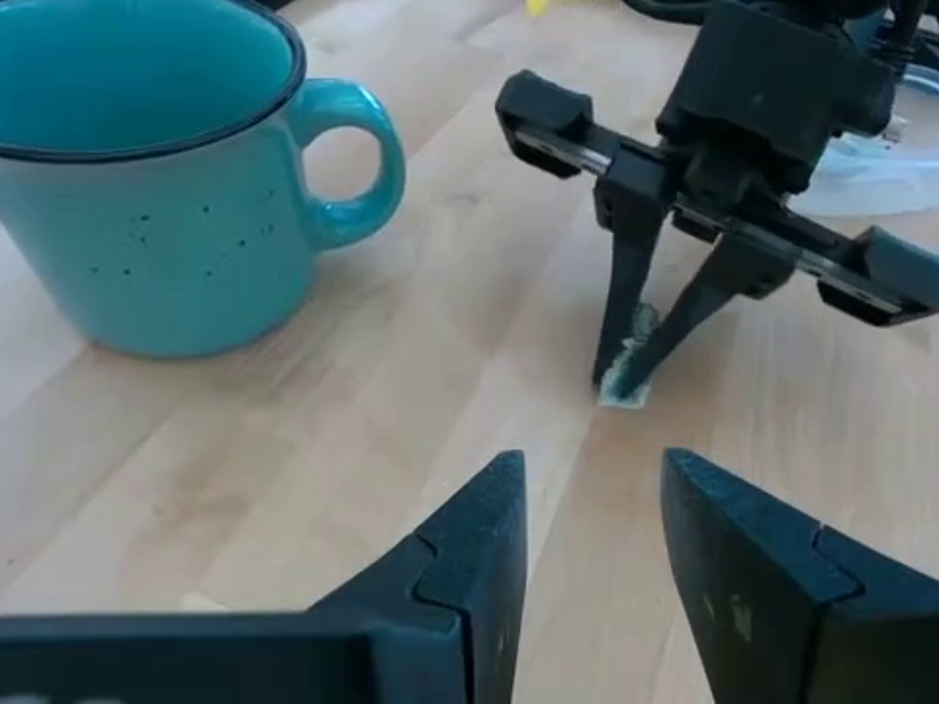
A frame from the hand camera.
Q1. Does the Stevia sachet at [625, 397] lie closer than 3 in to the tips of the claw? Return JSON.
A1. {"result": false}

